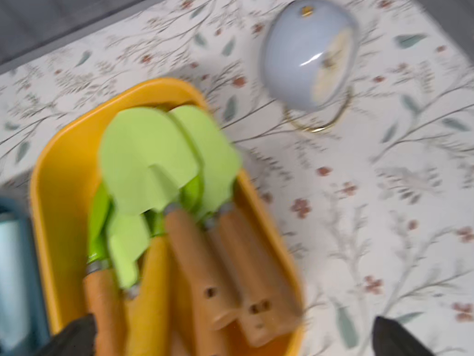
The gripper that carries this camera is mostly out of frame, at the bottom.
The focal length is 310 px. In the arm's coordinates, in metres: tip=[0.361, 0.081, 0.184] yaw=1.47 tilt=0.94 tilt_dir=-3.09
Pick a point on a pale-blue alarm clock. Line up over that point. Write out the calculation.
Pale-blue alarm clock: pixel (310, 56)
Going straight down, the gripper lands at: (269, 331)
Error right in the picture ≈ 0.039 m
Error up in the picture ≈ 0.176 m
Picture right, in the arm's axes = (cos(yaw), sin(yaw)) = (cos(1.47), sin(1.47)) = (0.101, 0.995)
Picture up, in the arm's axes = (-sin(yaw), cos(yaw)) = (-0.995, 0.101)
Move = error right × picture right + error up × picture up = 0.039 × (0.101, 0.995) + 0.176 × (-0.995, 0.101) = (-0.171, 0.057) m
New position = tip + move = (0.361, 0.081) + (-0.171, 0.057) = (0.190, 0.138) m
Length of the move = √((-0.171)² + 0.057²) = 0.180 m
Lined up already (within 0.02 m)? 0.180 ≥ 0.02, so no
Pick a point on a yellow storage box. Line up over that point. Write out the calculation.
Yellow storage box: pixel (46, 204)
Going straight down, the gripper lands at: (269, 331)
Error right in the picture ≈ -0.188 m
Error up in the picture ≈ 0.087 m
Picture right, in the arm's axes = (cos(yaw), sin(yaw)) = (cos(1.47), sin(1.47)) = (0.101, 0.995)
Picture up, in the arm's axes = (-sin(yaw), cos(yaw)) = (-0.995, 0.101)
Move = error right × picture right + error up × picture up = -0.188 × (0.101, 0.995) + 0.087 × (-0.995, 0.101) = (-0.106, -0.178) m
New position = tip + move = (0.361, 0.081) + (-0.106, -0.178) = (0.255, -0.097) m
Length of the move = √((-0.106)² + (-0.178)²) = 0.207 m
Lined up already (within 0.02 m)? 0.207 ≥ 0.02, so no
